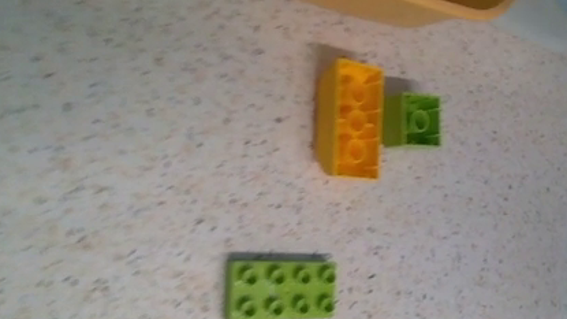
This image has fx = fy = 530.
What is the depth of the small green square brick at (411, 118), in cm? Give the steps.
Physical size ≈ 3.1 cm
Endpoints: (411, 93), (411, 145)
Size in pixels = 145 - 93 = 52 px
Depth = focal length * physical size / size in pixels = 530 * 3.1 / 52 = 31.6 cm
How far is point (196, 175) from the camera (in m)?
0.262
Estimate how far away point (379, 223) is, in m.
0.332
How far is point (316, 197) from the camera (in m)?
0.304
